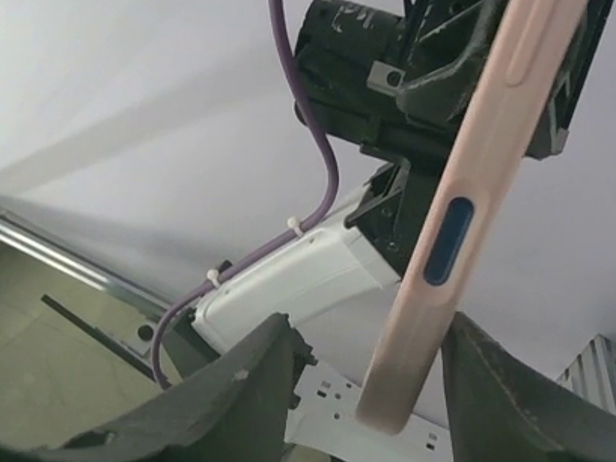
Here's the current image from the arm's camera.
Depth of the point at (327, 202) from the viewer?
0.395 m
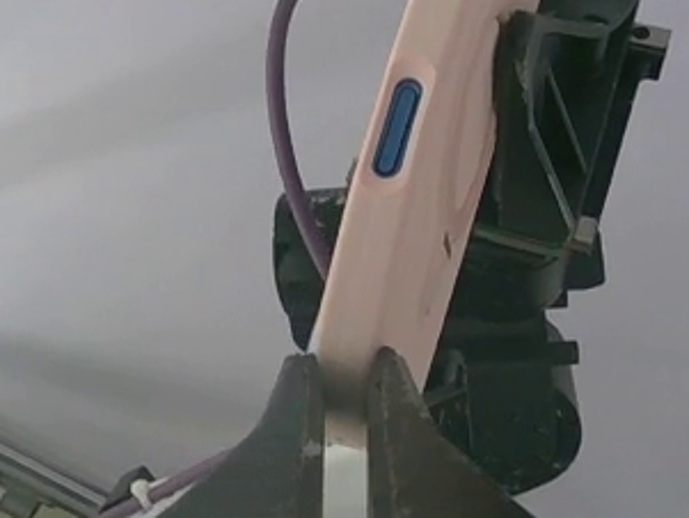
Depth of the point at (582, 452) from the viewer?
0.769 m
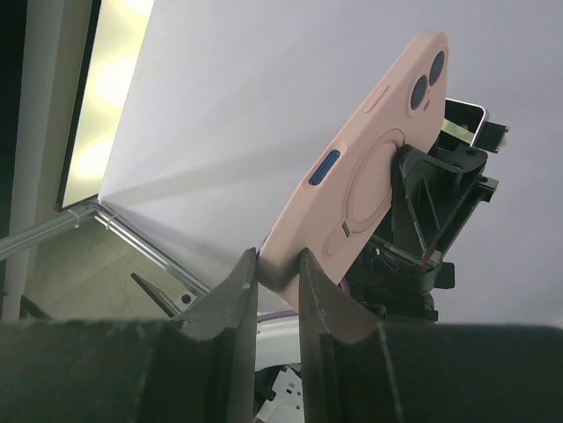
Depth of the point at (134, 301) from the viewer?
2.994 m
